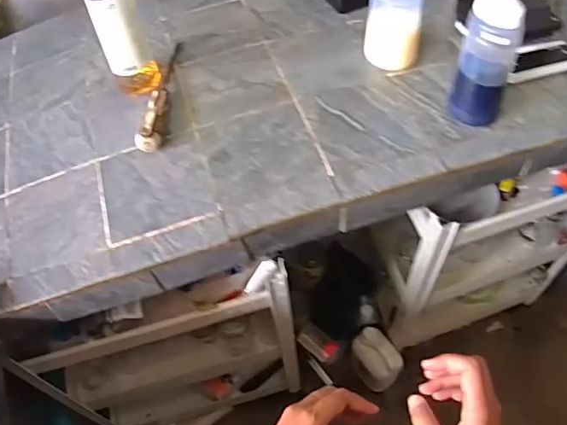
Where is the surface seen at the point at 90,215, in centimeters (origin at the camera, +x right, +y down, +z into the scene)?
(-25.6, 0.2, 66.3)

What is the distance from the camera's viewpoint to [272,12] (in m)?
0.870

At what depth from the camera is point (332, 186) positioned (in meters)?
0.657

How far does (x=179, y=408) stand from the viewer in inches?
50.64

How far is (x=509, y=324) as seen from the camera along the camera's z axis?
1487mm

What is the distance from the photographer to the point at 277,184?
2.198 feet

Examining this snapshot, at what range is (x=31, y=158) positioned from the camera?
0.731 meters

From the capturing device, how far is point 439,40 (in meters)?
0.833

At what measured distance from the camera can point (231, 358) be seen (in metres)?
1.132

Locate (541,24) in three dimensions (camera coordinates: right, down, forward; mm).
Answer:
(413, -310, 732)

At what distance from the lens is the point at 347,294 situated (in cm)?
135.5

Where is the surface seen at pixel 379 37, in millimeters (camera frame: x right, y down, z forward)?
(144, -264, 747)
